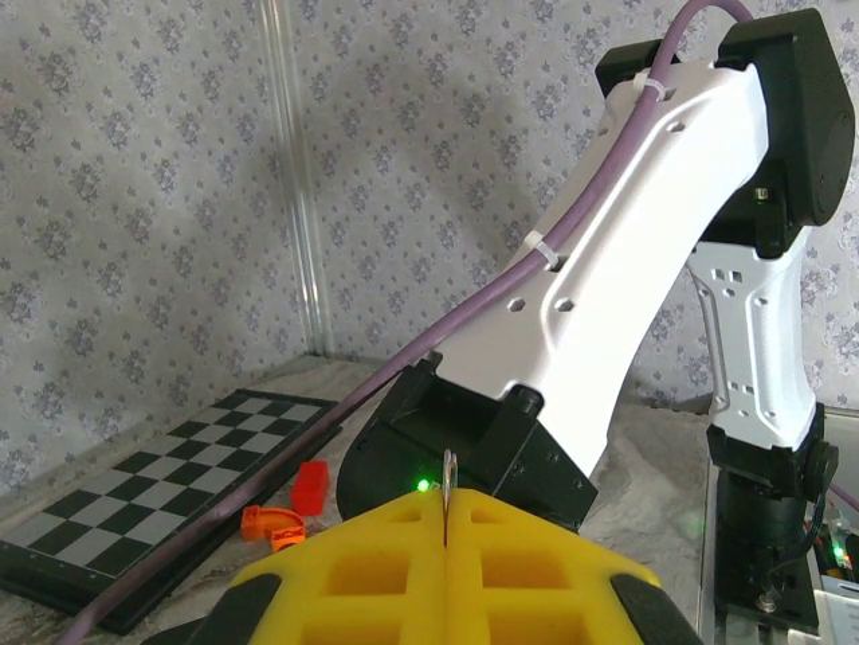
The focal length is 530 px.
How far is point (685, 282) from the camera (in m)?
0.746
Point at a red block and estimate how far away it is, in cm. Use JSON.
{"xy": [312, 483], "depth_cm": 57.8}
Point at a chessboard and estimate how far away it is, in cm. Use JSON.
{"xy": [70, 551], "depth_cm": 47.6}
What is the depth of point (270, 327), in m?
0.991
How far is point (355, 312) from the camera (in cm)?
104.7
